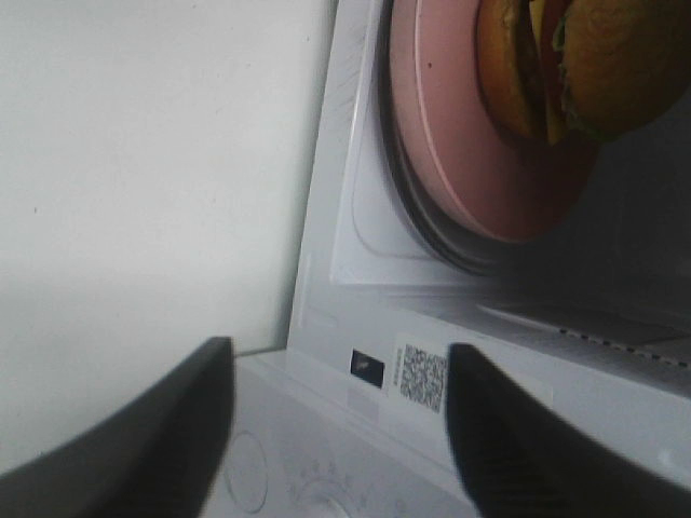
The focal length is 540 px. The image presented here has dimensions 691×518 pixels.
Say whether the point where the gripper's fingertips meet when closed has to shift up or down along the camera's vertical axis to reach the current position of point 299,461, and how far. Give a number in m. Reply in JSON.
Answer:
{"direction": "down", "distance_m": 0.064}

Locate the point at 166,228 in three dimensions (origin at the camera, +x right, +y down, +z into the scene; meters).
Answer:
(-0.087, -0.005, 0.263)

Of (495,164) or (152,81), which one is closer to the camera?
(152,81)

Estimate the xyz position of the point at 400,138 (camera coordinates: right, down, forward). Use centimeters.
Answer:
(2.9, -5.3, 28.6)

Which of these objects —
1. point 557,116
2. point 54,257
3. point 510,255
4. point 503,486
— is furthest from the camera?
point 510,255

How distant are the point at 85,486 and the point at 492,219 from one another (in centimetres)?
27.6

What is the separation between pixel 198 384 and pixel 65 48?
0.20 meters

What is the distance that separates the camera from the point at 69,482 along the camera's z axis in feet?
0.21

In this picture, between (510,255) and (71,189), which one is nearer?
(71,189)

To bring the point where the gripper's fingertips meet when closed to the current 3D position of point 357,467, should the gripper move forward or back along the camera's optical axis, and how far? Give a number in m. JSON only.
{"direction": "forward", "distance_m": 0.087}

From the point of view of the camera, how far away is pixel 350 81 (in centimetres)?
27.1

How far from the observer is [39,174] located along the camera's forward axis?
226 mm

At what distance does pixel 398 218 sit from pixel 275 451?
0.13 meters

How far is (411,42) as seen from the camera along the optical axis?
233 mm

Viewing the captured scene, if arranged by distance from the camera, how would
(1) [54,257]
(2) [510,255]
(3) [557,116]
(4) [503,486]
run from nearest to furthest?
(4) [503,486]
(1) [54,257]
(3) [557,116]
(2) [510,255]

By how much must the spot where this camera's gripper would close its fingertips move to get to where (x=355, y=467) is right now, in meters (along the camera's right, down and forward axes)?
(0.004, 0.056, 0.087)

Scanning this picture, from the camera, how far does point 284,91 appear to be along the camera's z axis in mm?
295

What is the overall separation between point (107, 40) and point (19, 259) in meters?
0.10

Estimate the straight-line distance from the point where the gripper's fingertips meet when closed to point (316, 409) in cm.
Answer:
11.8

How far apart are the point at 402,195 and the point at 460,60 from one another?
3.17 inches

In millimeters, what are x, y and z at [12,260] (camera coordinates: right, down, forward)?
(-137, 9, 223)

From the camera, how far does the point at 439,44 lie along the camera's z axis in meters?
0.28

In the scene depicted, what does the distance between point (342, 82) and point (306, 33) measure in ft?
0.15

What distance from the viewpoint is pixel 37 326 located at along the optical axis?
0.23 metres

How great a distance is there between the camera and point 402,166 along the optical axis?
29.2 cm

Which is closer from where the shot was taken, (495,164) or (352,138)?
(352,138)

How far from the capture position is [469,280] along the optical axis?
34.4cm
